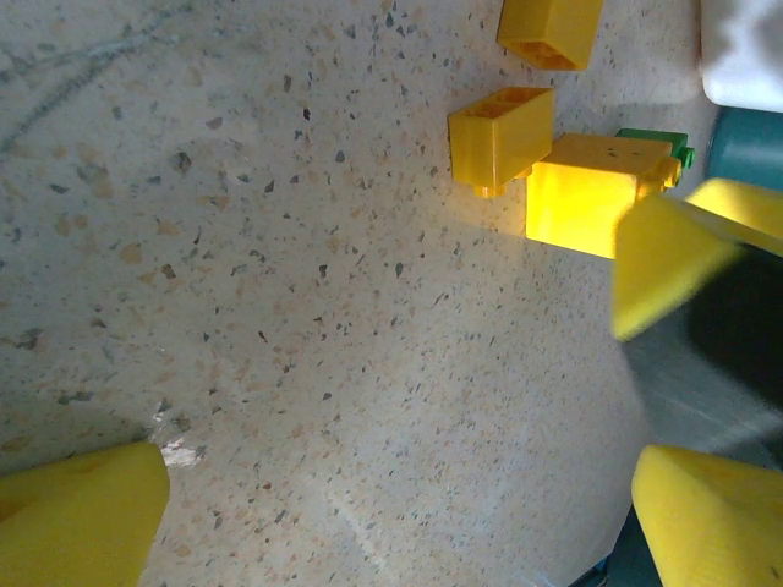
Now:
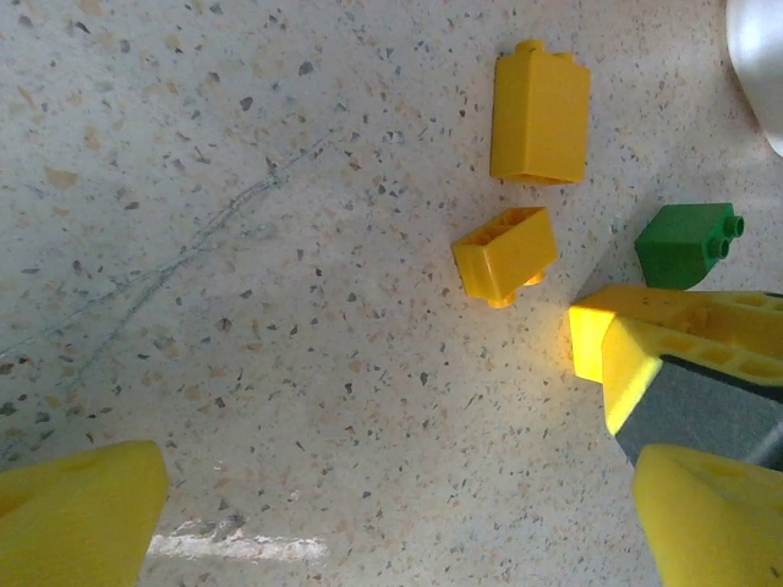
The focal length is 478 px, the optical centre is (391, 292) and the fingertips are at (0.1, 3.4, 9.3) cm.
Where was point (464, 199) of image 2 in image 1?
[469, 62]
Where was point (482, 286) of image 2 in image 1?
[476, 170]
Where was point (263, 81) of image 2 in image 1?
out of view
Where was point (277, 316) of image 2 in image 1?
[250, 163]
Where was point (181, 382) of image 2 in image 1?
[116, 236]
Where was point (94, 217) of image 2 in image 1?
out of view
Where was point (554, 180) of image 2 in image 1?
[560, 61]
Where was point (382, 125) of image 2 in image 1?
out of view
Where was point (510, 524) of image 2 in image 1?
[449, 428]
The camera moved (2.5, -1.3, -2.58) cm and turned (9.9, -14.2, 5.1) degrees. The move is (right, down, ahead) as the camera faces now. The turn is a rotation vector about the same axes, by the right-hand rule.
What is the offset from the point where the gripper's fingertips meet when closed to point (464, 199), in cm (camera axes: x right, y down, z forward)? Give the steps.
Same point in image 1: (469, 62)
Lens distortion: small
Without the rotation = (469, 62) rotated by (-9.9, 14.2, -5.1) degrees = (571, 134)
Disparity in x = 571 - 464 = 107 px
Pixels from centre = 571 - 391 = 180 px
Depth = (focal length * move right - pixels from centre * move ahead) / disparity = (478 * 2.5 - 180 * (-2.58)) / 107 = (1195 - (-464.4)) / 107 = 1659.4 / 107 = 15.5 cm
Right of the camera = (x - centre x) * depth / focal length = (464 - 391) * 15.5 / 478 = 2.4 cm
Down from the camera = (y - centre y) * depth / focal length = (199 - 292) * 15.5 / 478 = -3.0 cm
From the fingertips = (right, down, depth) - fingertips = (2.4, -3.0, 15.5) - (0.1, 3.4, 9.3) = (2.3, -6.4, 6.2) cm
Would the fingertips close on that exact spot? no
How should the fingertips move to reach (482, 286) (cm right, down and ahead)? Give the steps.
Same point in image 1: (476, 170)
Lens distortion: small
Without the rotation = (476, 170) rotated by (-9.9, 14.2, -5.1) degrees = (593, 237)
Disparity in x = 593 - 482 = 111 px
Pixels from centre = 593 - 391 = 202 px
Depth = (focal length * move right - pixels from centre * move ahead) / disparity = (478 * 2.5 - 202 * (-2.58)) / 111 = (1195 - (-521.16)) / 111 = 1716.16 / 111 = 15.5 cm
Right of the camera = (x - centre x) * depth / focal length = (482 - 391) * 15.5 / 478 = 3.0 cm
Down from the camera = (y - centre y) * depth / focal length = (286 - 292) * 15.5 / 478 = -0.2 cm
From the fingertips = (right, down, depth) - fingertips = (3.0, -0.2, 15.5) - (0.1, 3.4, 9.3) = (2.9, -3.6, 6.2) cm
Would the fingertips close on that exact spot? no
